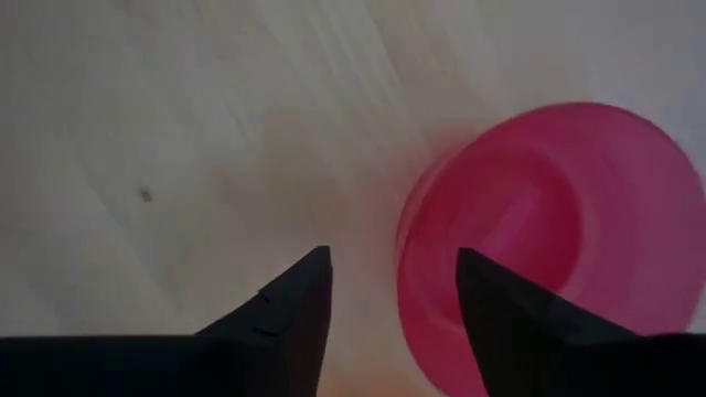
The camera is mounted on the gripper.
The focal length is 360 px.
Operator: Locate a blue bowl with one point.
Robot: I can't tell, because I don't see any blue bowl.
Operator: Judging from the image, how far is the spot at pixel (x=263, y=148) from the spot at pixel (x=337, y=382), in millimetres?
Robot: 118 mm
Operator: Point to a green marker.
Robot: No green marker in view, so I can't say.
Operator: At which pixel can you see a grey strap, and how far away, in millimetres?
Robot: I can't see the grey strap here.
